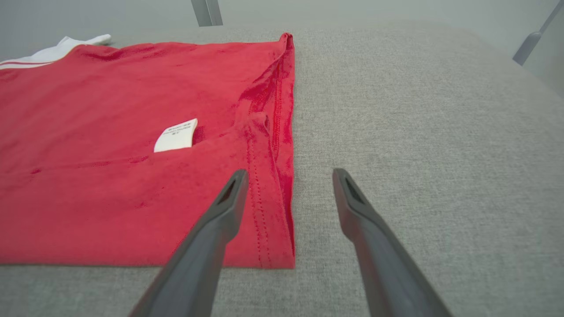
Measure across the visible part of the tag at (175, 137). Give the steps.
Real size ≈ 2.9 cm
Edge pixels: (154, 145), (193, 132)
Size in the image = √((193 − 154)² + (145 − 132)²) = 41 px
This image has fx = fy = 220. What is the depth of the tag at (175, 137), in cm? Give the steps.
Depth = focal length × real size / size in the image = 220 × 2.9 / 41 = 15.6 cm
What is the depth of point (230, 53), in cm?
25.0
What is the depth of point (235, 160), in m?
0.137
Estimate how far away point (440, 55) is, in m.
0.255
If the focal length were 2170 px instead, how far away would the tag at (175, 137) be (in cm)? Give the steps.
Depth = focal length × real size / size in the image = 2170 × 2.9 / 41 = 153.5 cm
